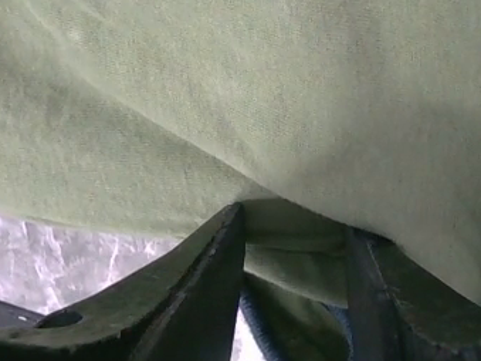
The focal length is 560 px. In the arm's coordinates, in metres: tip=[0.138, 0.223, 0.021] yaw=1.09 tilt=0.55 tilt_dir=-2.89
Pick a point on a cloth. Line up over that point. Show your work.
Cloth: pixel (459, 36)
Spot straight below the gripper: (293, 219)
Offset right in the image ~ 0.039 m
Offset up in the image ~ 0.057 m
Image right, in the arm's axes = (cos(yaw), sin(yaw)) = (cos(1.09), sin(1.09)) = (0.462, 0.887)
Image up, in the arm's axes = (-sin(yaw), cos(yaw)) = (-0.887, 0.462)
Move = offset right * image right + offset up * image up = 0.039 * (0.462, 0.887) + 0.057 * (-0.887, 0.462) = (-0.033, 0.061) m
New position = tip + move = (0.138, 0.223) + (-0.033, 0.061) = (0.105, 0.284) m
Length of the move = sqrt((-0.033)**2 + 0.061**2) = 0.069 m
Already lined up (within 0.02 m)? 0.069 >= 0.02, so no
